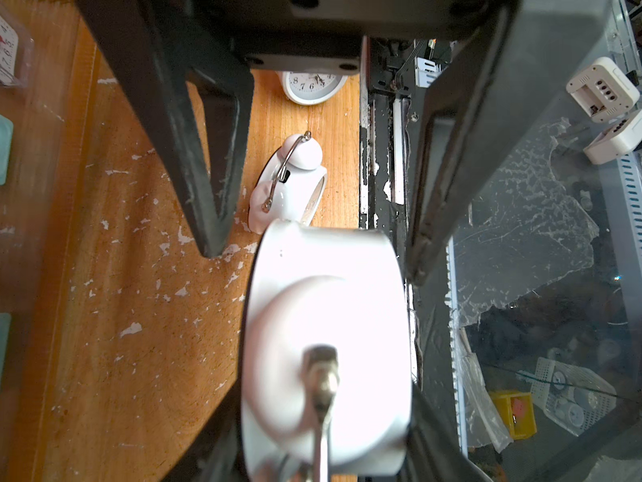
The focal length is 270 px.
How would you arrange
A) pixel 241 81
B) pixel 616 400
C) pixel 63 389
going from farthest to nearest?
1. pixel 616 400
2. pixel 63 389
3. pixel 241 81

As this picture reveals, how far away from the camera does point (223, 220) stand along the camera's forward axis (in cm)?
10.5

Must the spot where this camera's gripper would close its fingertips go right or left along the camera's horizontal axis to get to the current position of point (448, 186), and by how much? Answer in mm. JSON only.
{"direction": "right", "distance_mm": 34}

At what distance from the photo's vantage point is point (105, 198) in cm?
27.3

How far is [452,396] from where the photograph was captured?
313 millimetres

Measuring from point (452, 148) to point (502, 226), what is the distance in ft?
1.23

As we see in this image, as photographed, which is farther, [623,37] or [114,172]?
[623,37]

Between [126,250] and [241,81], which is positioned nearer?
[241,81]

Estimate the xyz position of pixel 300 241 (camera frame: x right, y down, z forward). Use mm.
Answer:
(-6, 0, 83)

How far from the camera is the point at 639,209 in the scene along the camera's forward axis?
17.12 inches

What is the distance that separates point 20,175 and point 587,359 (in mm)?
686

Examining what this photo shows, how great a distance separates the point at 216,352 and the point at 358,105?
0.33 m

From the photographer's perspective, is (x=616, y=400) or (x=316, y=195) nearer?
(x=316, y=195)

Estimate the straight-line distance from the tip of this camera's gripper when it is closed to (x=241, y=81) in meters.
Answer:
0.11

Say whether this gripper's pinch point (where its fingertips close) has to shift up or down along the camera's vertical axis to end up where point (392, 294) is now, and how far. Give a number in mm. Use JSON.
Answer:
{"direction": "up", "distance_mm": 33}

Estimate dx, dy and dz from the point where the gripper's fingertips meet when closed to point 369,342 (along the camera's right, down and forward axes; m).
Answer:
(0.012, -0.024, -0.027)

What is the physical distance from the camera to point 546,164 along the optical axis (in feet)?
1.34

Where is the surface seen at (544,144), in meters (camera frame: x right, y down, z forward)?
(0.349, -0.141, 0.415)

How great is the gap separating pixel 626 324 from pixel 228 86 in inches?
22.78

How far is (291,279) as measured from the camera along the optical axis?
7.6 centimetres

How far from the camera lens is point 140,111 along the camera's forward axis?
70 millimetres

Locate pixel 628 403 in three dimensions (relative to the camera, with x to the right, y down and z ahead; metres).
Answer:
(0.414, 0.204, 0.366)

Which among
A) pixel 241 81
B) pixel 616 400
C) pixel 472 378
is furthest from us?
pixel 616 400

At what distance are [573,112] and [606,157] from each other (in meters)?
0.09

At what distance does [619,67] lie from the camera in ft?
1.60

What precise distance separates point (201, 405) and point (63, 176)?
0.24 metres

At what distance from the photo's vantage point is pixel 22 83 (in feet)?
0.85
